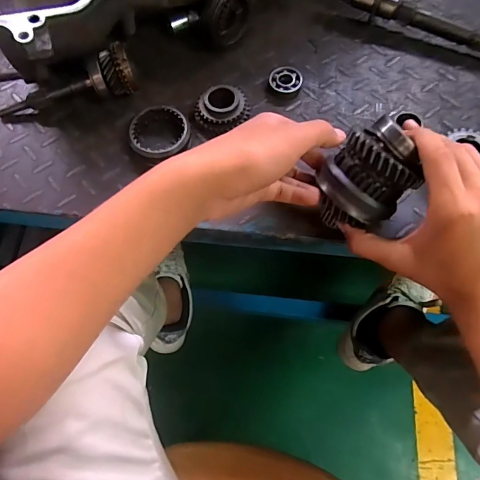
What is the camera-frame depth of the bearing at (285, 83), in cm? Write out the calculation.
Opposite edges: (267, 81), (303, 81)
Real size parallel to the image plane ≈ 4.4 cm
Apparent size = 303 − 267 = 36 px
Focal length ≈ 380 px
Distance = focal length × real size ÷ apparent size = 380 × 4.4 ÷ 36 = 46.4 cm
